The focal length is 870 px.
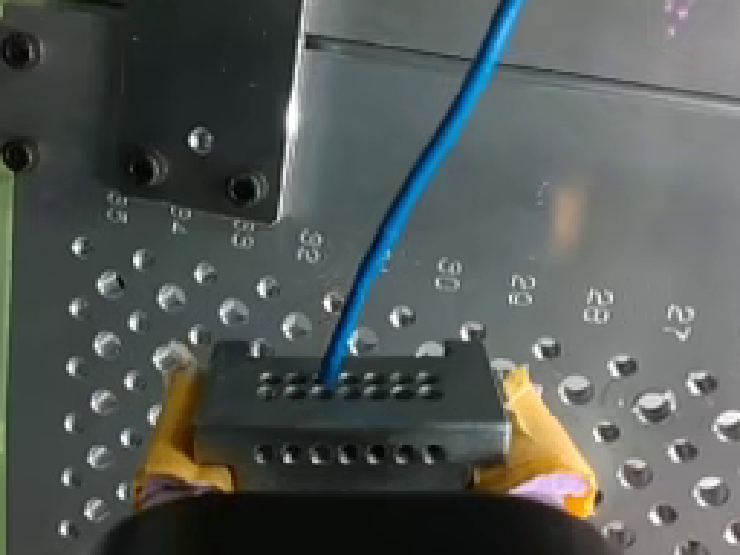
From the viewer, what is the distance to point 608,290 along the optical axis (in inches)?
9.08

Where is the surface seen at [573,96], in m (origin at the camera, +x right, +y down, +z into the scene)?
(0.051, -0.045, 0.219)

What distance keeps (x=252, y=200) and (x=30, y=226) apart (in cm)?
7.7

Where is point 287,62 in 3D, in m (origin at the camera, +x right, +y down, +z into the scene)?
(-0.022, -0.056, 0.227)

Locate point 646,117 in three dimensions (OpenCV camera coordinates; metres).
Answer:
(0.067, -0.039, 0.217)

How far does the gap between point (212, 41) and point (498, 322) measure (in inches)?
4.25

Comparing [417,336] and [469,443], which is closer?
[469,443]

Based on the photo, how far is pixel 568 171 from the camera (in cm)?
22.5

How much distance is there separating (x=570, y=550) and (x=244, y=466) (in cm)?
4.5

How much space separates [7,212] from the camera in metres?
0.26

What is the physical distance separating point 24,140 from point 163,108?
4.8cm

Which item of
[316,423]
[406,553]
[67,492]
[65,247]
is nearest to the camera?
[406,553]

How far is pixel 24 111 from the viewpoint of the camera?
25.3 centimetres

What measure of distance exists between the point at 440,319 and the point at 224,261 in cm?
6.5

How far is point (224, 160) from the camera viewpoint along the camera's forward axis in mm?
238

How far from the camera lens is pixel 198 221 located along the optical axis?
0.821 ft

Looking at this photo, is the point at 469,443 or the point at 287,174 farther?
the point at 287,174

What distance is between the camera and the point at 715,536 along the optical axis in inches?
9.57

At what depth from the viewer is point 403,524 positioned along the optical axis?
8.0 centimetres

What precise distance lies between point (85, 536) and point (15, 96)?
5.75 inches

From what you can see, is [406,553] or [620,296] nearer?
[406,553]

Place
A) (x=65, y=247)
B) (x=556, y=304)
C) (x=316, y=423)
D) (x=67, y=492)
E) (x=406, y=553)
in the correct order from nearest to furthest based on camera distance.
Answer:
(x=406, y=553)
(x=316, y=423)
(x=556, y=304)
(x=65, y=247)
(x=67, y=492)

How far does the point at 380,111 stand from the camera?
0.755 ft
